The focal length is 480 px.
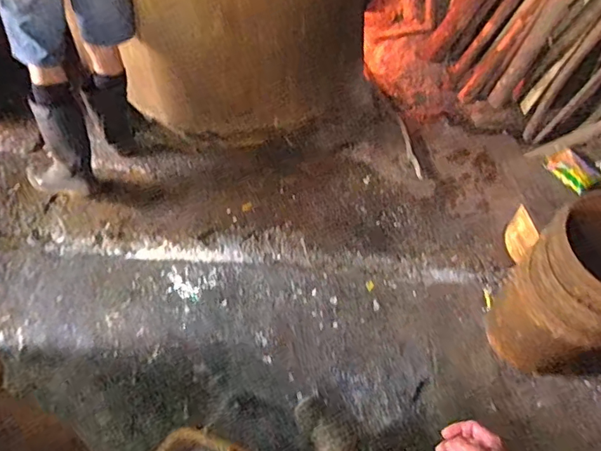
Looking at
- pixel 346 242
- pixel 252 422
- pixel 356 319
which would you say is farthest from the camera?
pixel 346 242

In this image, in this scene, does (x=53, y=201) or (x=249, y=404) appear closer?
(x=249, y=404)

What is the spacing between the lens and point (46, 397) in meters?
1.411

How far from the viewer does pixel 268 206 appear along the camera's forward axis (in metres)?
1.819

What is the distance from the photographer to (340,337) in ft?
4.962

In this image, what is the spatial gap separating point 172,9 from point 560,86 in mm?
1486

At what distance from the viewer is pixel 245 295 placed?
1.584 metres

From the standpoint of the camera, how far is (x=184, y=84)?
1814 mm

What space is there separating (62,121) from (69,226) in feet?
1.333

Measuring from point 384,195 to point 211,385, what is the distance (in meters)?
0.942

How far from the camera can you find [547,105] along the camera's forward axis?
1925 mm

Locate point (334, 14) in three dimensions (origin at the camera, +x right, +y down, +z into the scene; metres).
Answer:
(0.128, -0.794, 1.804)

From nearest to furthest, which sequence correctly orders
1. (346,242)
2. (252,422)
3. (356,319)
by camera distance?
(252,422) → (356,319) → (346,242)

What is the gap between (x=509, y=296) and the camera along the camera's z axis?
133.6 centimetres

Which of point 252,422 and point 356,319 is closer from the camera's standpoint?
point 252,422

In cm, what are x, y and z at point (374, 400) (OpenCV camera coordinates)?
(22.3, 52.2, 141.9)

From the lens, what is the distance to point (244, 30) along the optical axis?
1.645 metres

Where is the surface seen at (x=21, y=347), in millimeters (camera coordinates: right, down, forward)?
(-834, 367, 1498)

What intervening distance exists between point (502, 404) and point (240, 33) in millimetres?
1470

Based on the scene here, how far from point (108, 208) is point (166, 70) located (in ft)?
1.800

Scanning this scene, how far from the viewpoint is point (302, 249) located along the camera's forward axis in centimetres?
174.7

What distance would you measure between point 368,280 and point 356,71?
93.8 cm
